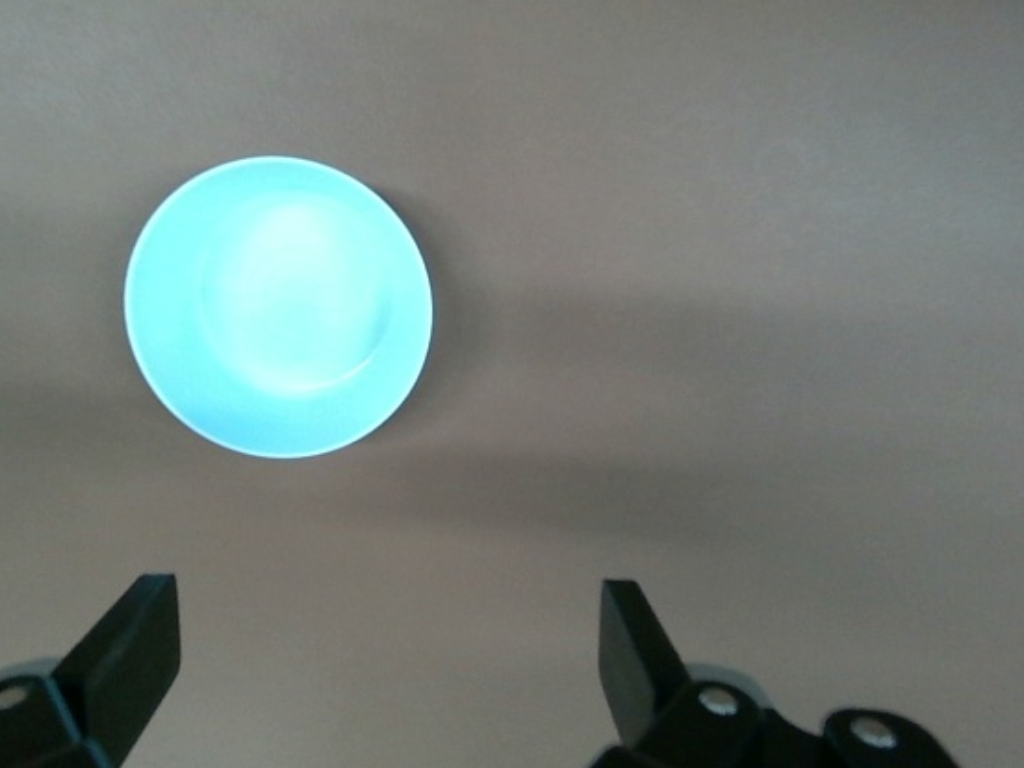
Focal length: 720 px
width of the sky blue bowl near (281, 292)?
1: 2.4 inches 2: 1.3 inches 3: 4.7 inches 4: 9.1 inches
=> 3
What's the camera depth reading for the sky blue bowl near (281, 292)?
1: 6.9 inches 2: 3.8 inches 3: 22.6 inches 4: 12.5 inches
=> 4
